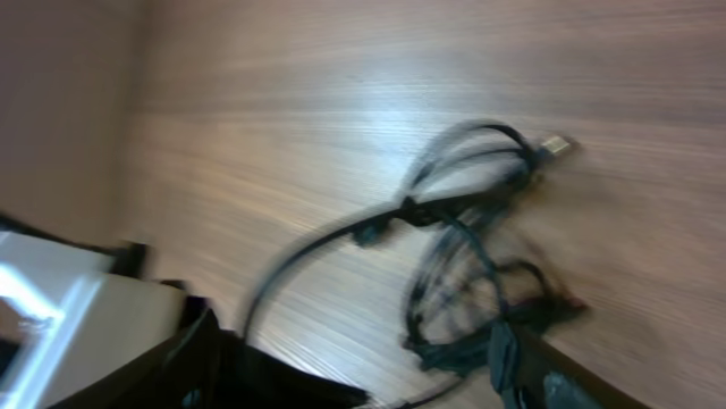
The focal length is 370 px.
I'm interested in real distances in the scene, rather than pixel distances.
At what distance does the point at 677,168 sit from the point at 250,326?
1.451 ft

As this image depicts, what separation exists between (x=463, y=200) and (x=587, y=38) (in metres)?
0.143

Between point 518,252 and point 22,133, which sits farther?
point 22,133

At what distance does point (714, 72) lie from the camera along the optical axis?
8.49 inches

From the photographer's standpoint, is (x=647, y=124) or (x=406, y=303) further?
(x=406, y=303)

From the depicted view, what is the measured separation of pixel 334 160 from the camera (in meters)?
0.387

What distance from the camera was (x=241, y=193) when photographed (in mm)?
477

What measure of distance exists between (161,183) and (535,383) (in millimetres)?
649

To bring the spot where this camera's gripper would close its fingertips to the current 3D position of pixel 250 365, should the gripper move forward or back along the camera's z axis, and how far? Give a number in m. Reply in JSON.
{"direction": "forward", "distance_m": 0.057}

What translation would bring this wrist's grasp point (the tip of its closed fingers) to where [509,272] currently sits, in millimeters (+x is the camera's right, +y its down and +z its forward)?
(115, 17, 185)

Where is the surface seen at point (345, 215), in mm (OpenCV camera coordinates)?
(-14, 12, 375)

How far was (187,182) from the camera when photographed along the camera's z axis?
0.556 m

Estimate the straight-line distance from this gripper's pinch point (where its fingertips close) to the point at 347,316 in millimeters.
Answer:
285

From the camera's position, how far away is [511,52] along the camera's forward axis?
28.5 cm

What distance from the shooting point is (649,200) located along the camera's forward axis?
0.231 meters

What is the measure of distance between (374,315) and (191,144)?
1.283 feet

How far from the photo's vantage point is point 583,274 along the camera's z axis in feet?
0.823

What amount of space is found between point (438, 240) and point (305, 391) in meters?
0.188

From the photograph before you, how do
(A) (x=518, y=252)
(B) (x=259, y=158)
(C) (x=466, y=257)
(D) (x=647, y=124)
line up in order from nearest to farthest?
(D) (x=647, y=124) < (A) (x=518, y=252) < (C) (x=466, y=257) < (B) (x=259, y=158)

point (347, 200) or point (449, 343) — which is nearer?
point (449, 343)

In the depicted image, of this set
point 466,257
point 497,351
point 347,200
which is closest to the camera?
point 497,351

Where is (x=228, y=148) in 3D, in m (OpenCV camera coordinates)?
(-0.177, -0.075, 0.498)

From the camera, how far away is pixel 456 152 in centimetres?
30.8

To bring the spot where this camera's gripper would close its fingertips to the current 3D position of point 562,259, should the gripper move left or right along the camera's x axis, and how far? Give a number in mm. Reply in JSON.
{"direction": "right", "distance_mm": 144}

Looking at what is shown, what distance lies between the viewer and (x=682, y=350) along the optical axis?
220 millimetres

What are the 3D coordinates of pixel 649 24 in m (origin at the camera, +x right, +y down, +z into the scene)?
(0.186, -0.115, 0.234)

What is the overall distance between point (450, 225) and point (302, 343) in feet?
0.712
